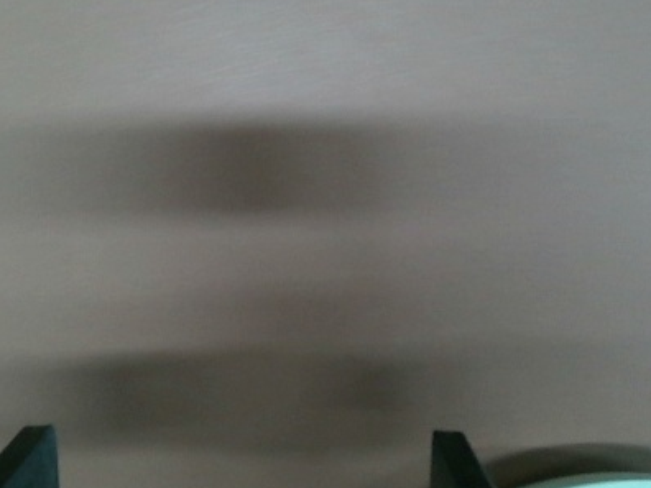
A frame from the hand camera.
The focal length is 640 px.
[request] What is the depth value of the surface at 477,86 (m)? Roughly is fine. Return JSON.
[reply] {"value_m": 0.20}
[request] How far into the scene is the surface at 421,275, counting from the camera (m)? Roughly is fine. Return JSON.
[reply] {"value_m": 0.21}
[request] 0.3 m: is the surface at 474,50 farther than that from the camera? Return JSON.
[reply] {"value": false}
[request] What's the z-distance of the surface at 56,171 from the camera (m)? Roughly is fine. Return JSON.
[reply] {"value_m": 0.19}
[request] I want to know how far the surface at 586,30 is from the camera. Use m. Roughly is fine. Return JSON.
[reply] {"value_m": 0.20}
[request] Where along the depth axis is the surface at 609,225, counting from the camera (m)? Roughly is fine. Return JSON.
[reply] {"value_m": 0.21}
